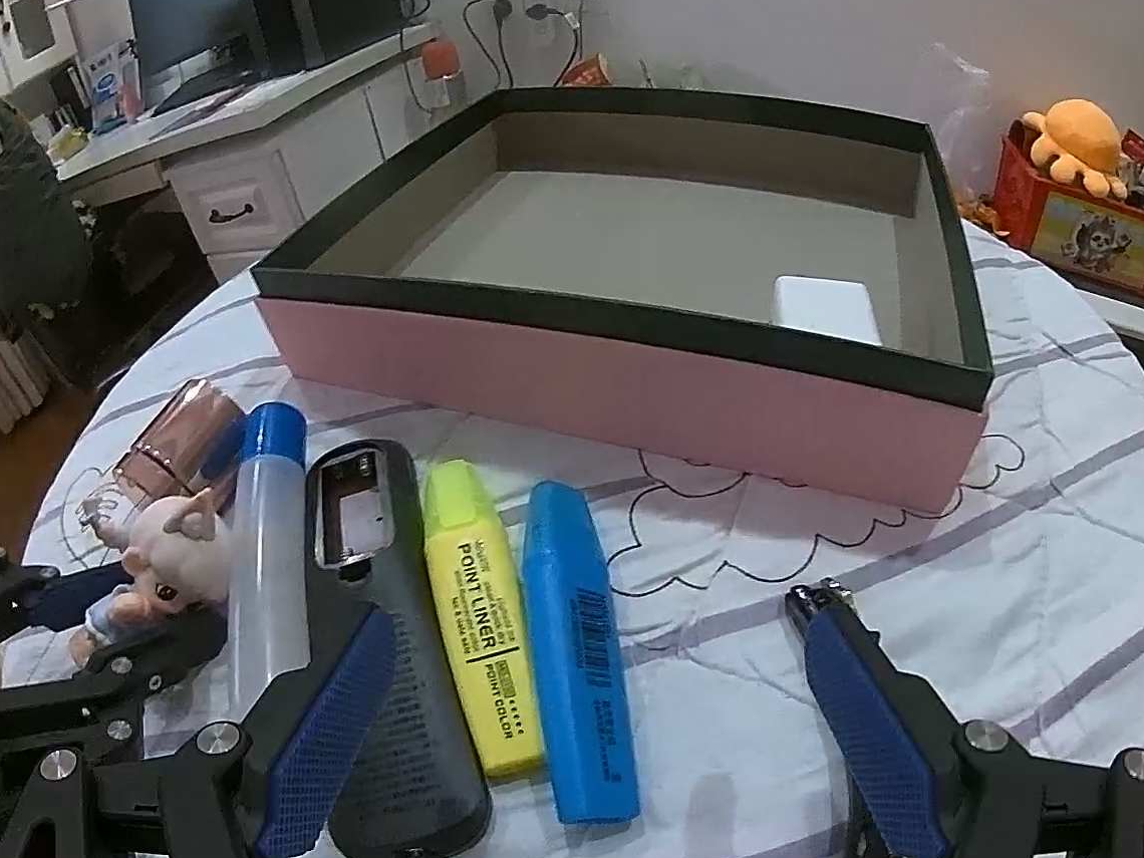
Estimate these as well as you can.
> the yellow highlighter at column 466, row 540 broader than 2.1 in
no
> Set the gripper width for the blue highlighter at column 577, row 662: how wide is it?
approximately 0.9 in
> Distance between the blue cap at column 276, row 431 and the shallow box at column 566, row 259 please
approximately 6.5 in
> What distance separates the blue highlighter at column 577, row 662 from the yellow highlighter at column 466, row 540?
approximately 2.1 in
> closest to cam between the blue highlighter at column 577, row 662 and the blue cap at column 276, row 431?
the blue highlighter
